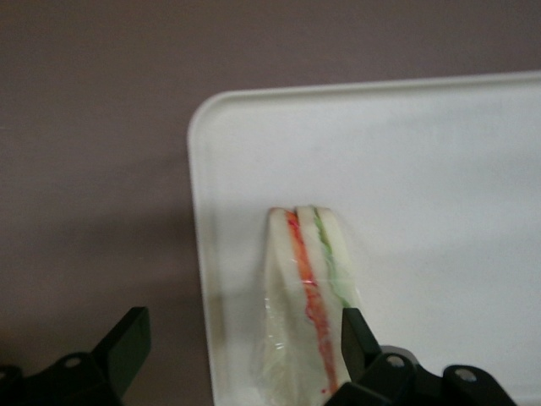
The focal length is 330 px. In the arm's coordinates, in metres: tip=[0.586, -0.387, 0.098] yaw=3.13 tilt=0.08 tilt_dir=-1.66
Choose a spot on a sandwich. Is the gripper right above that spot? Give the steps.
Sandwich: at (304, 280)
Going straight down, the gripper lands at: (255, 264)
Offset right in the picture ≈ 0.034 m
Offset up in the picture ≈ 0.000 m
Picture right, in the arm's axes = (cos(yaw), sin(yaw)) = (cos(3.13), sin(3.13)) = (-1.000, 0.012)
Picture up, in the arm's axes = (-sin(yaw), cos(yaw)) = (-0.012, -1.000)
Move = offset right × picture right + offset up × picture up = 0.034 × (-1.000, 0.012) + 0.000 × (-0.012, -1.000) = (-0.034, 0.000) m
New position = tip + move = (0.586, -0.387) + (-0.034, 0.000) = (0.552, -0.387) m
Distance to move = √((-0.034)² + 0.000²) = 0.034 m
Lined up (within 0.02 m)? 0.034 ≥ 0.02, so no
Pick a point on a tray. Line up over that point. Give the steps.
Tray: at (439, 212)
Going straight down, the gripper lands at: (255, 264)
Offset right in the picture ≈ 0.144 m
Offset up in the picture ≈ 0.039 m
Picture right, in the arm's axes = (cos(yaw), sin(yaw)) = (cos(3.13), sin(3.13)) = (-1.000, 0.012)
Picture up, in the arm's axes = (-sin(yaw), cos(yaw)) = (-0.012, -1.000)
Move = offset right × picture right + offset up × picture up = 0.144 × (-1.000, 0.012) + 0.039 × (-0.012, -1.000) = (-0.144, -0.037) m
New position = tip + move = (0.586, -0.387) + (-0.144, -0.037) = (0.442, -0.424) m
Distance to move = √((-0.144)² + (-0.037)²) = 0.149 m
Already lined up (within 0.02 m)? 0.149 ≥ 0.02, so no
